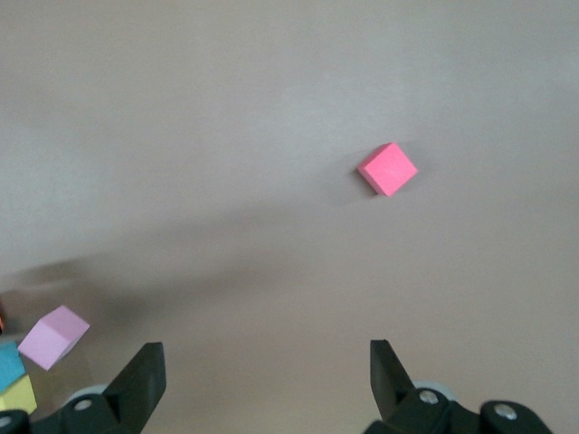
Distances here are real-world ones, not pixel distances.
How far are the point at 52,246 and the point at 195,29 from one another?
0.432 m

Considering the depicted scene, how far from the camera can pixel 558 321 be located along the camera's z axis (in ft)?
2.073

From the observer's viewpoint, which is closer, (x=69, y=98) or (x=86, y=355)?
(x=69, y=98)

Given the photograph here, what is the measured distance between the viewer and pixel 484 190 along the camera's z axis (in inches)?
23.34

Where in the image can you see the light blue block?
[10,363]

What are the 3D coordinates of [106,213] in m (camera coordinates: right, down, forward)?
(-0.312, -0.008, 0.585)

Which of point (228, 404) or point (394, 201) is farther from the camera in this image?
point (228, 404)

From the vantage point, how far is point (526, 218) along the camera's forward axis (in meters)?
0.601

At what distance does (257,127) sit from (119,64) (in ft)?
0.779

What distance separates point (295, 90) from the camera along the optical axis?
0.562 metres

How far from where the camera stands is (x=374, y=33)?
551mm

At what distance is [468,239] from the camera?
0.605 m

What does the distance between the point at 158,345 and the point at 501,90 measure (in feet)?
2.092

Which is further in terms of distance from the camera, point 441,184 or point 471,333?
point 471,333

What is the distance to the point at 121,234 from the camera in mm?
591

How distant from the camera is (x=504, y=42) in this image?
0.557 metres

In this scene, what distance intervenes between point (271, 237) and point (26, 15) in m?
0.513

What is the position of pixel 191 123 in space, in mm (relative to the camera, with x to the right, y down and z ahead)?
(-163, -154, 566)
